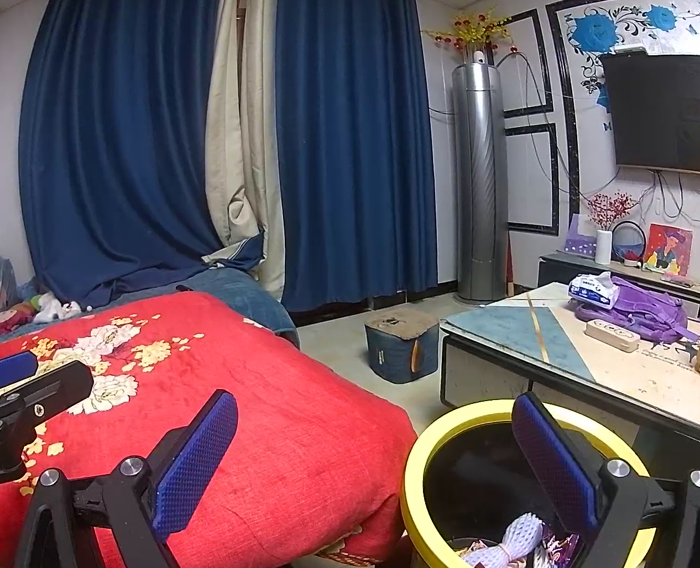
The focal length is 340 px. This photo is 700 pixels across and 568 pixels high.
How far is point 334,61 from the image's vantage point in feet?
5.971

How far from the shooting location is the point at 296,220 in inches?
77.77

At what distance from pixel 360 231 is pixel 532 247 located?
4.150 feet

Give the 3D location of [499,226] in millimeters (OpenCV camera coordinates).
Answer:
(1047, -419, 2210)

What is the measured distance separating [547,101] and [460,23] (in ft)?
3.326

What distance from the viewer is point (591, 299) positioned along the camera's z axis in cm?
81.3

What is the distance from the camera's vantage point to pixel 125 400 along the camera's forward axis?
319mm

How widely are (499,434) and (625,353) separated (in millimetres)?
524

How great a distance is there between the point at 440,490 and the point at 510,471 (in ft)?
0.332

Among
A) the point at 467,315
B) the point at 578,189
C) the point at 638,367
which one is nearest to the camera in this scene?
the point at 638,367

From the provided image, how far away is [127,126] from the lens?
1396 millimetres

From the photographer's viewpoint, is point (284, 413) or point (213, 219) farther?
point (213, 219)

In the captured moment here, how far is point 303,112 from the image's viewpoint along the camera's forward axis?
181.9 centimetres

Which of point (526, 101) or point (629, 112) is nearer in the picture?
point (629, 112)

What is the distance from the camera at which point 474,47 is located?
205.5cm

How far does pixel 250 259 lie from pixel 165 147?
802 mm

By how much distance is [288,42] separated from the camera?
5.520 feet

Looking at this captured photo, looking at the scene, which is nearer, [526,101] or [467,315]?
[467,315]

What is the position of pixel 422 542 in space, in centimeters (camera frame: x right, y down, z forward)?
(5.0, 19.0, 19.3)

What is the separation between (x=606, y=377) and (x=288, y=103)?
2.002m

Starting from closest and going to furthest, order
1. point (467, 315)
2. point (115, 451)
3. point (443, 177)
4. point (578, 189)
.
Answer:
point (115, 451) < point (467, 315) < point (578, 189) < point (443, 177)

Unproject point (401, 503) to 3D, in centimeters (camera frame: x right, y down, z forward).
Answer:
(4.0, 18.4, 24.1)

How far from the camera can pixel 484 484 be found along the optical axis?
0.365 meters
